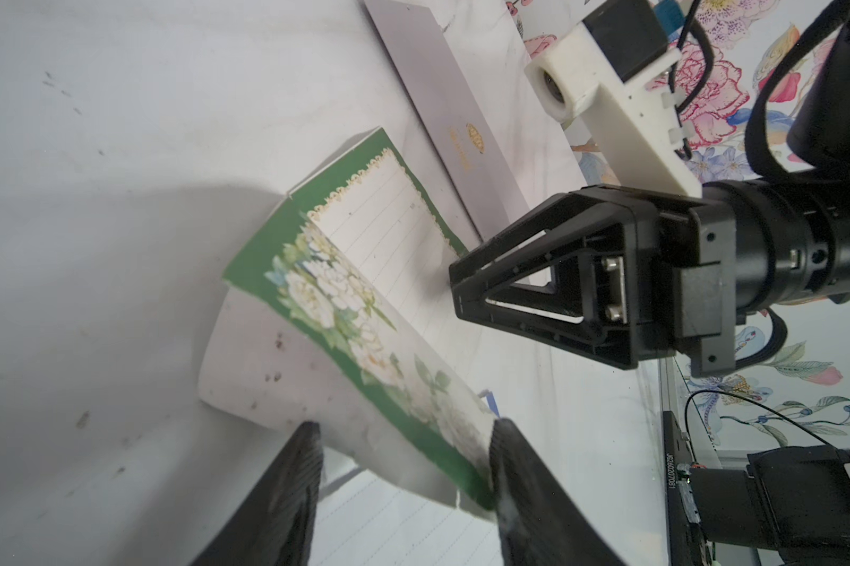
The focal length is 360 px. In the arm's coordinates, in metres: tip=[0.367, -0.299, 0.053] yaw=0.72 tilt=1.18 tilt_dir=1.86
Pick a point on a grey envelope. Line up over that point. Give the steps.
Grey envelope: pixel (445, 111)
Spot straight below the gripper: (322, 445)
Error right in the image ≈ 0.074 m
Error up in the image ≈ 0.208 m
Image right, in the arm's axes = (cos(yaw), sin(yaw)) = (cos(0.72), sin(0.72)) = (0.752, 0.659)
Image up, in the arm's axes = (-sin(yaw), cos(yaw)) = (-0.659, 0.752)
Move = error right × image right + error up × image up = 0.074 × (0.752, 0.659) + 0.208 × (-0.659, 0.752) = (-0.081, 0.205) m
New position = tip + move = (0.367, -0.299) + (-0.081, 0.205) = (0.286, -0.094) m
Distance to move = √((-0.081)² + 0.205²) = 0.220 m
Already lined up (within 0.02 m)? 0.220 ≥ 0.02, so no
